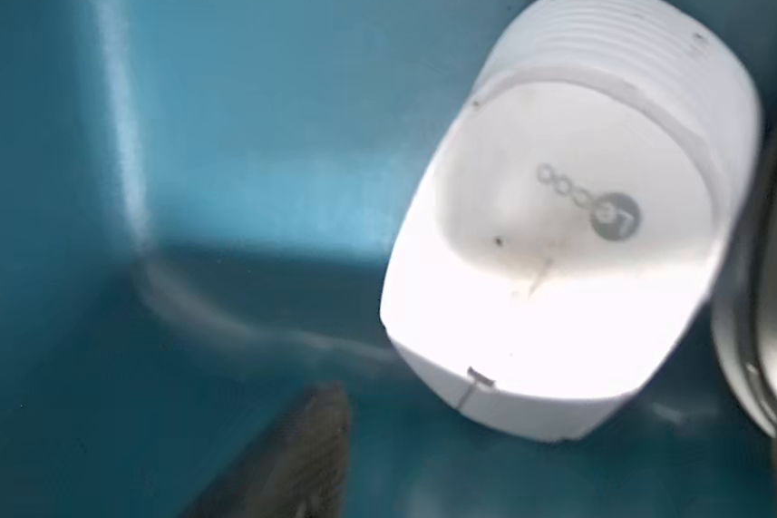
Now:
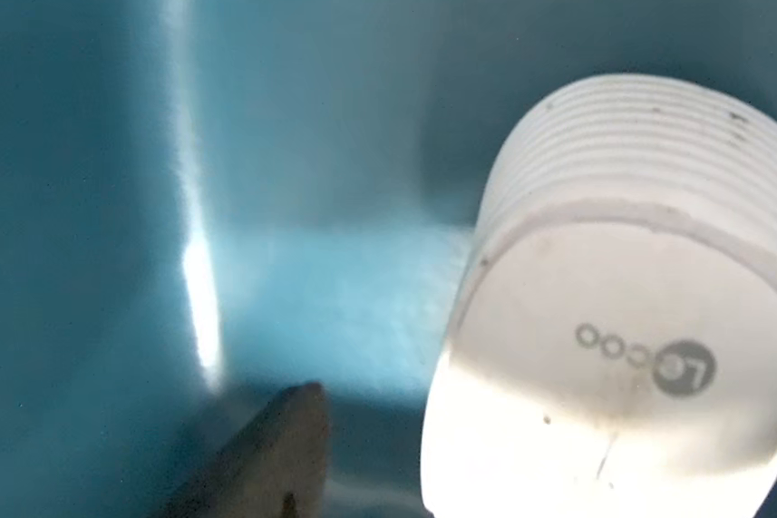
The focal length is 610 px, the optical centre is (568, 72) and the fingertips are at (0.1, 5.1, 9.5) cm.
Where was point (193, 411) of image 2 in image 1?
[123, 265]
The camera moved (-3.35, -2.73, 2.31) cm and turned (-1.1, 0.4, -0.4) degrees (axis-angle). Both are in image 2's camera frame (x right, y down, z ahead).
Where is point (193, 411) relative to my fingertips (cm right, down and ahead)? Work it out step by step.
In image 1: (123, 265)
Lens distortion: small
With the camera's turn undone = (123, 265) rotated by (1.1, -0.4, 0.4) degrees = (118, 250)
Parallax in y = 250 - 411 = -161 px
Pixels from centre = 250 - 72 = 178 px
Depth = (focal length * move down - pixels from centre * move ahead) / parallax = (610 * (-2.73) - 178 * 2.31) / (-161) = (-1665.3 - 411.18) / (-161) = -2076.48 / (-161) = 12.9 cm
Right of the camera ≈ -7.9 cm
Down from the camera ≈ 6.7 cm
Offset = (right, down, depth) - fingertips = (-7.9, 6.7, 12.9) - (0.1, 5.1, 9.5) = (-8.0, 1.6, 3.4) cm
Between the fingers? no
